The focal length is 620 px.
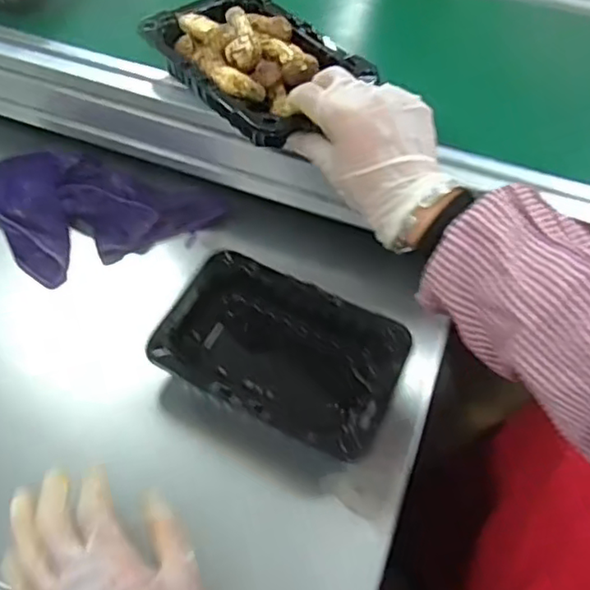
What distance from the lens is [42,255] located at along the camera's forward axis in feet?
1.799

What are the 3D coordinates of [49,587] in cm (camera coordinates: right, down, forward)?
(-14.9, 17.6, 36.2)

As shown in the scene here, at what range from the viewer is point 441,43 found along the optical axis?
1016 millimetres

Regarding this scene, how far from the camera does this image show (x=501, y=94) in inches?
40.93

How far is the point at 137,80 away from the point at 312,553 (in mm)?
409

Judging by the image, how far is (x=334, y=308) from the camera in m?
0.521

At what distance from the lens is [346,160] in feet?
1.403

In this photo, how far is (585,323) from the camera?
370 millimetres

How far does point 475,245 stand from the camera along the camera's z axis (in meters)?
0.390

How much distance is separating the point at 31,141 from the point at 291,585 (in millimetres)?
486

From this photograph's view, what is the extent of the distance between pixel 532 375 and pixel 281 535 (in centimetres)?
20.7

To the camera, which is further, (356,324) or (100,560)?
(356,324)

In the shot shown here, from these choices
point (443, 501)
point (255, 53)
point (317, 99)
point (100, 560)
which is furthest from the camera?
point (443, 501)

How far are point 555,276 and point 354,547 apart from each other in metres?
0.231

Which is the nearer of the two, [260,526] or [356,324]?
[260,526]

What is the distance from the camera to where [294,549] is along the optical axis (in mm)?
451

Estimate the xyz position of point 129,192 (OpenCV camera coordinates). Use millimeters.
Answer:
(-160, -98, 578)

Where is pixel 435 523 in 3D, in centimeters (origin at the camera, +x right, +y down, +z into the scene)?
(17.6, 29.2, 82.4)

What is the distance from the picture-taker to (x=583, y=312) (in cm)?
37.2

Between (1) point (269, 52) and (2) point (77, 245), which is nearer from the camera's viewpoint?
(1) point (269, 52)

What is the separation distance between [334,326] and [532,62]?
0.664m

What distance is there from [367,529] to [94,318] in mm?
304

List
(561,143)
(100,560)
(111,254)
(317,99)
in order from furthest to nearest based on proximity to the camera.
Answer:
(561,143) → (111,254) → (317,99) → (100,560)
